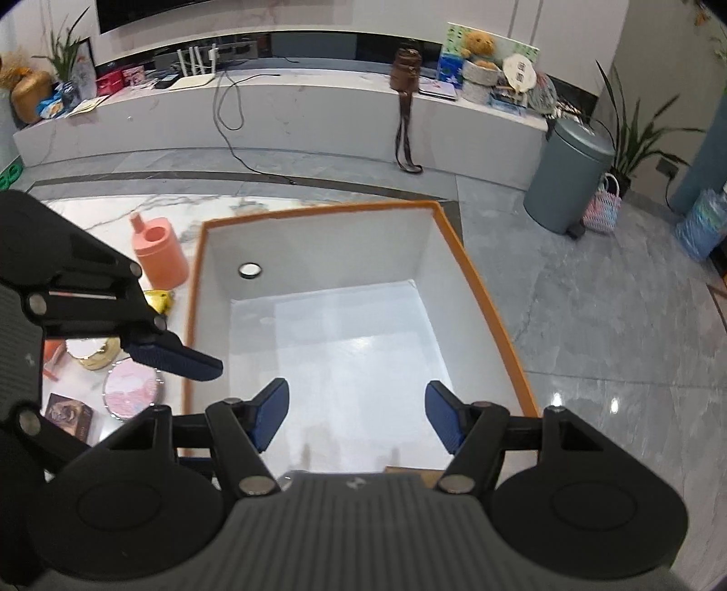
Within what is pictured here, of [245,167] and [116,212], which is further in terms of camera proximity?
[245,167]

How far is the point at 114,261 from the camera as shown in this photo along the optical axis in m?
0.13

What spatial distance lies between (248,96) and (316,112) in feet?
0.94

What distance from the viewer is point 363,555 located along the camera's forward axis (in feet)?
0.13

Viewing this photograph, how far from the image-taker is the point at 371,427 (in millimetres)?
289

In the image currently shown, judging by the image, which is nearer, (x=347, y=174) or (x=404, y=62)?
(x=404, y=62)

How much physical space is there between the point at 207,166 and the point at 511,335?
4.205ft

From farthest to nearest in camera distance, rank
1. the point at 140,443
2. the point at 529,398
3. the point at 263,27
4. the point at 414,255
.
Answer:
the point at 263,27 > the point at 414,255 > the point at 529,398 > the point at 140,443

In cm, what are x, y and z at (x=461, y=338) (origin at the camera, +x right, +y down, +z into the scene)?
(8.9, 2.8, 28.6)

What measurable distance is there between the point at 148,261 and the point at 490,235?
40.42 inches

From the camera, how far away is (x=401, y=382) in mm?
316

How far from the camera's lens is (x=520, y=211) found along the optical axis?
1.17 meters

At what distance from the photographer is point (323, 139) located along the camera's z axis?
123.2 cm

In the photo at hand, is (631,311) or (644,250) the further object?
(644,250)

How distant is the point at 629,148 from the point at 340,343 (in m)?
1.52

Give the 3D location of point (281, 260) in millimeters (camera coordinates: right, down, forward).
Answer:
(-73, -44, 318)

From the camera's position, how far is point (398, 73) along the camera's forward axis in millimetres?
1004

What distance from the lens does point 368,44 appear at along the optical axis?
3.675ft

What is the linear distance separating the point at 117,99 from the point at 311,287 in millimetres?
1680

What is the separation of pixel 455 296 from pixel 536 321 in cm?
72.6

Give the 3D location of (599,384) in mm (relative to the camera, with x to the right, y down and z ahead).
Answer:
(676, 218, 767)

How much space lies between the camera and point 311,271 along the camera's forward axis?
0.34 meters

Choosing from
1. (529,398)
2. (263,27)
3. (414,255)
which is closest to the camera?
(529,398)
